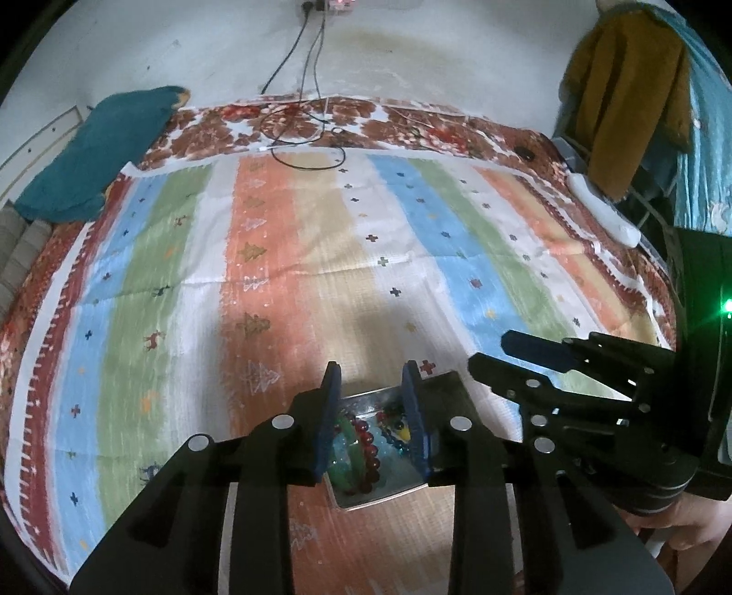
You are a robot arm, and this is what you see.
Operator: How far is point (x=504, y=316) from where the picture was taken?
Robot: Approximately 39.6 centimeters.
Operator: What's the depth of point (x=552, y=317) in this frame?
Robot: The camera is 41.3 centimeters from point (x=552, y=317).
Operator: how far is point (x=546, y=162) from point (x=504, y=316) in real life
Robot: Estimated: 94.2 centimeters.
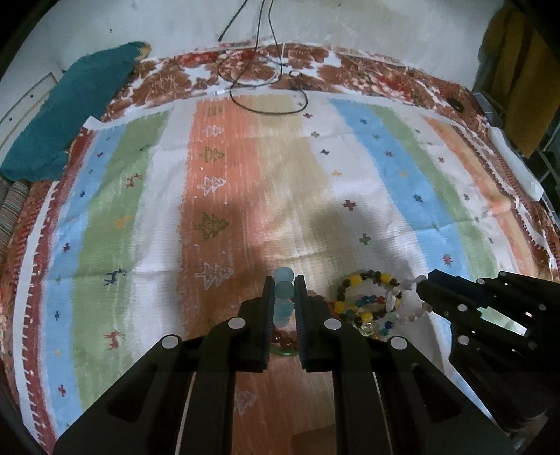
Operator: How far is point (x=288, y=146) from where the picture was taken?
Robot: Approximately 34.6 centimeters.
Operator: What's the depth of point (x=199, y=349) in this frame?
Robot: The camera is 6.5 centimeters from point (x=199, y=349).
Operator: how far is point (x=288, y=146) from point (x=441, y=212) in real life
Robot: Estimated: 29.7 centimeters.
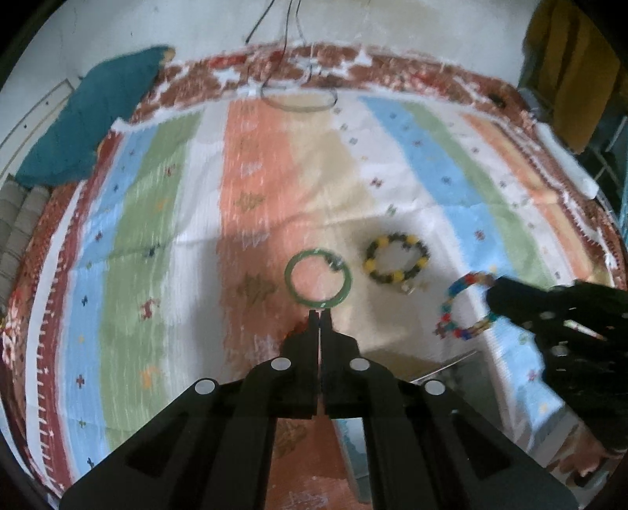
Operator: How far is point (x=414, y=328) from where the picture was taken?
Robot: Approximately 24.4 centimeters.
Operator: What's the depth of point (x=174, y=180) in this frame?
Robot: The camera is 32.7 centimeters from point (x=174, y=180).
Operator: how far is point (x=473, y=216) from point (x=178, y=114) in real life
Robot: Estimated: 67.0 centimeters.
